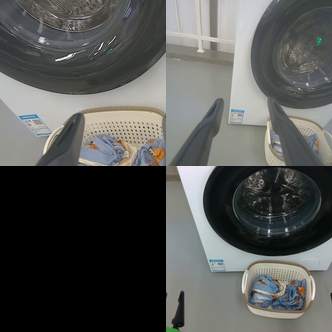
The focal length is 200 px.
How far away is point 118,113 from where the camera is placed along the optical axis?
52.5 centimetres

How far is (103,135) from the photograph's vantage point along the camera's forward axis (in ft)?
1.879

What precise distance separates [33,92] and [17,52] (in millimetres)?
142

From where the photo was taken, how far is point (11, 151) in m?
0.742

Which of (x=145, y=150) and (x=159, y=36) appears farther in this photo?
(x=145, y=150)

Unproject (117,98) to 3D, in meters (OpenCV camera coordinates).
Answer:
(0.092, 0.040, 0.524)

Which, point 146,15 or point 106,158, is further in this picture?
point 106,158

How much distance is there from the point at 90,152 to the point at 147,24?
13.11 inches

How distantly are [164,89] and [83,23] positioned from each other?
0.250 meters

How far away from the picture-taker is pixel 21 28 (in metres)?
0.482

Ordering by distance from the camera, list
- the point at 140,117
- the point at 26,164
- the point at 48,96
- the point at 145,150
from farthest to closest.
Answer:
the point at 26,164 → the point at 48,96 → the point at 140,117 → the point at 145,150

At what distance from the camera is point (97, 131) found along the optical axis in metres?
0.584

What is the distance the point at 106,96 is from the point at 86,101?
0.061 meters

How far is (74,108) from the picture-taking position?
0.581 metres

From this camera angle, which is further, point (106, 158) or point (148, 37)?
point (106, 158)

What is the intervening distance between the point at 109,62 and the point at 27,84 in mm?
252

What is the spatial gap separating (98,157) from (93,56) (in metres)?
0.247

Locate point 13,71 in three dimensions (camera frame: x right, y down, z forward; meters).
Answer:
(-0.156, -0.027, 0.495)

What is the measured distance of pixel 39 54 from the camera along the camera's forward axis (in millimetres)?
464

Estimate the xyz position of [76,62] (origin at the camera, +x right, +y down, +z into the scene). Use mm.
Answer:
(-11, -44, 435)

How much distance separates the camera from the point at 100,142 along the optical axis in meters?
0.516

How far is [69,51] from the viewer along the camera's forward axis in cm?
45.9

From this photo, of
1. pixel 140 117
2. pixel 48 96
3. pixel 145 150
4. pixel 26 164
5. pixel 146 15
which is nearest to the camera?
pixel 146 15
